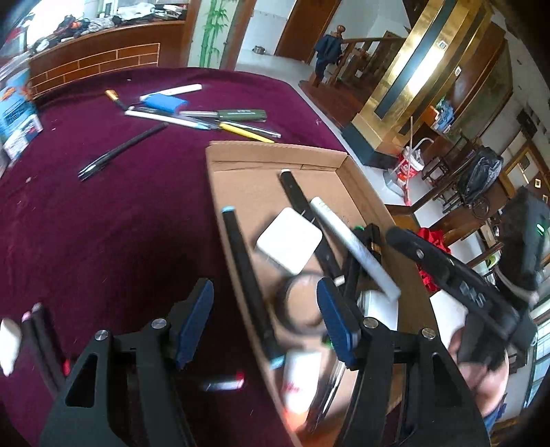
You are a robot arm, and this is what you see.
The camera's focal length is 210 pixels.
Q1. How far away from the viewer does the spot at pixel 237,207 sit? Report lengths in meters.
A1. 0.221 m

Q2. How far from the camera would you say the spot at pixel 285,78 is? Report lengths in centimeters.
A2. 270.2 cm

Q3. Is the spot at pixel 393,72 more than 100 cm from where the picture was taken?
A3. yep

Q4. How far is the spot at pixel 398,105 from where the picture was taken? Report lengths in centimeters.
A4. 138.9 cm

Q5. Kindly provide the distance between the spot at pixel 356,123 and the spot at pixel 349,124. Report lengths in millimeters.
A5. 101 mm

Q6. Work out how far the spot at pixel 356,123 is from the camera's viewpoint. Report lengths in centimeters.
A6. 190.2 cm

